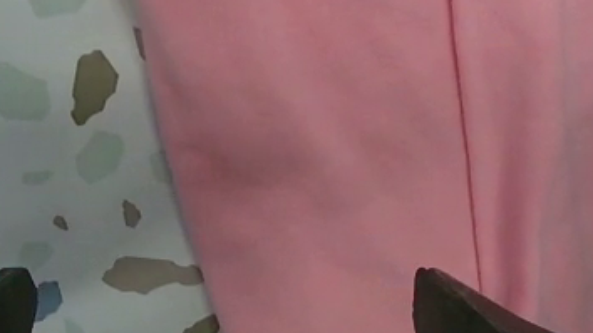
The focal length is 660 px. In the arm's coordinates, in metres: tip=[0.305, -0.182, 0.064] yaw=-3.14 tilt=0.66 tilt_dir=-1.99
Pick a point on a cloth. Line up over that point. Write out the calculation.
Cloth: at (392, 96)
Going straight down, the gripper lands at: (174, 213)
Error right in the image ≈ 0.072 m
Error up in the image ≈ 0.033 m
Image right, in the arm's axes = (cos(yaw), sin(yaw)) = (cos(-3.14), sin(-3.14)) = (-1.000, -0.002)
Image up, in the arm's axes = (-sin(yaw), cos(yaw)) = (0.002, -1.000)
Move = error right * image right + error up * image up = 0.072 * (-1.000, -0.002) + 0.033 * (0.002, -1.000) = (-0.072, -0.033) m
Target = tip + move = (0.305, -0.182) + (-0.072, -0.033) = (0.233, -0.215) m
Length of the move = sqrt((-0.072)^2 + (-0.033)^2) = 0.079 m
Lined up before the move (within 0.02 m)? 0.079 >= 0.02, so no
